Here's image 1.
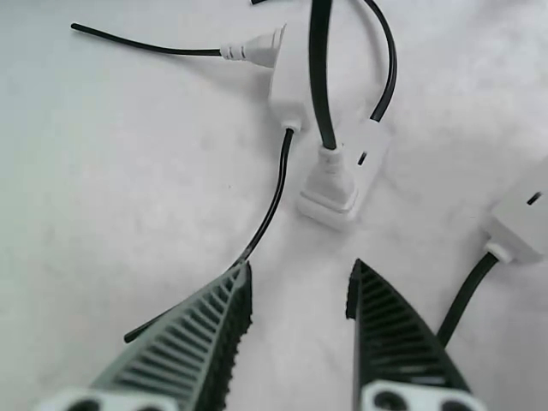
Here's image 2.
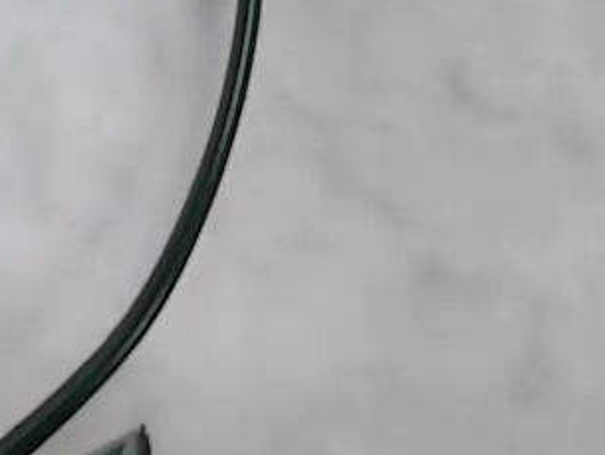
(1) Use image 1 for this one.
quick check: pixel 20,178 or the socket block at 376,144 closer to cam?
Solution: socket block at 376,144
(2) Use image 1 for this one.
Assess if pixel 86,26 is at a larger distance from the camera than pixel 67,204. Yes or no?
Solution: Yes.
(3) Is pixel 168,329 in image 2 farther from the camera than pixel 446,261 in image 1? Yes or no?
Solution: No.
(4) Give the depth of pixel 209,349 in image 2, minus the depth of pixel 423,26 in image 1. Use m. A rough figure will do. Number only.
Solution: -0.08
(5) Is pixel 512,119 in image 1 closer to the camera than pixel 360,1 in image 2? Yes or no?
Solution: No.
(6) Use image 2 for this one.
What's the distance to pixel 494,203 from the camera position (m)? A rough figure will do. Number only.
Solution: 0.15
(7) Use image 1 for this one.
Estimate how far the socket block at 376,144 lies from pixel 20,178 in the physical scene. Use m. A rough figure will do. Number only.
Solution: 0.21
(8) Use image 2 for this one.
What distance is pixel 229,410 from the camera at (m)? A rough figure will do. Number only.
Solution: 0.15
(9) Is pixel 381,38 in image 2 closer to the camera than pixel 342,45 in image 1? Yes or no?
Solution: Yes.
